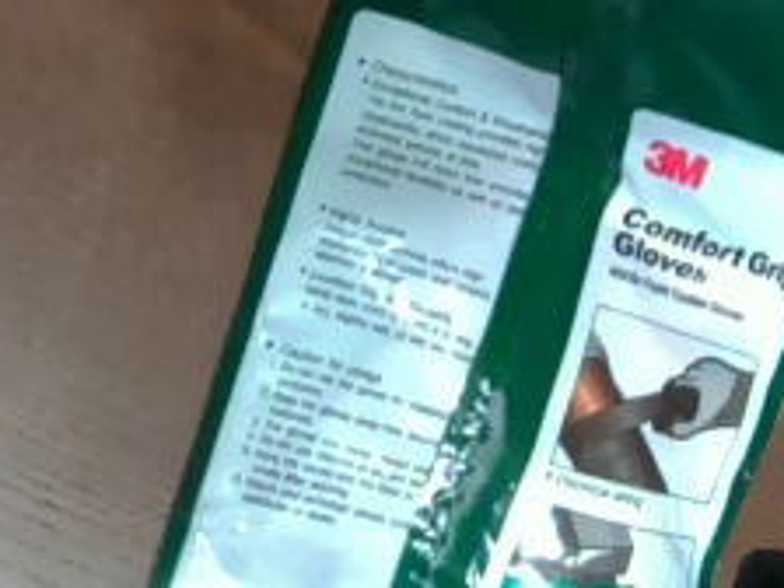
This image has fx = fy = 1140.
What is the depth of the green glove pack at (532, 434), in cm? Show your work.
Physical size ≈ 13.2 cm
Opposite edges: (230, 337), (736, 501)
Size in pixels = √((736 - 230)² + (501 - 337)²) = 532 px
Depth = focal length × physical size / size in pixels = 1140 × 13.2 / 532 = 28.3 cm
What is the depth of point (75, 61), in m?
0.26
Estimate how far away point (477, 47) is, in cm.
26.3
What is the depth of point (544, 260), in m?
0.26
